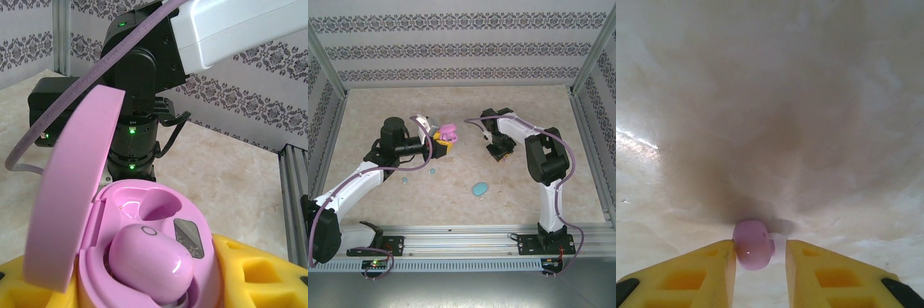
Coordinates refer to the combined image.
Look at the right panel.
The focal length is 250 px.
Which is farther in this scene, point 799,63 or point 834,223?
point 834,223

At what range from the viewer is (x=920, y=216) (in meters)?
0.12

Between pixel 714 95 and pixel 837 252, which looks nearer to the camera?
pixel 714 95

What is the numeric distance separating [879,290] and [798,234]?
0.182 ft

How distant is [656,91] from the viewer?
67 mm

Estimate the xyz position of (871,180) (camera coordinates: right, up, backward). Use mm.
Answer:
(41, -11, -103)

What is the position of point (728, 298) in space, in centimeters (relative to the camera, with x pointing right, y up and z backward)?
(-1.3, -4.4, -7.5)

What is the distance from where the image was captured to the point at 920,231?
131 mm

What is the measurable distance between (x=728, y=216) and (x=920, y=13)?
0.294 ft

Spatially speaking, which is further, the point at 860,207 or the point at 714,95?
the point at 860,207

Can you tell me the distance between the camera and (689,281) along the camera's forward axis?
0.231ft

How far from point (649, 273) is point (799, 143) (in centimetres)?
5.9

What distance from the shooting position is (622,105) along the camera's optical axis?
0.07 m

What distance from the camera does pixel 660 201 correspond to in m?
0.09

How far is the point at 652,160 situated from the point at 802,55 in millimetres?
55

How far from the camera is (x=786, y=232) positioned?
0.362 feet

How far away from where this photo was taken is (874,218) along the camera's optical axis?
117 millimetres
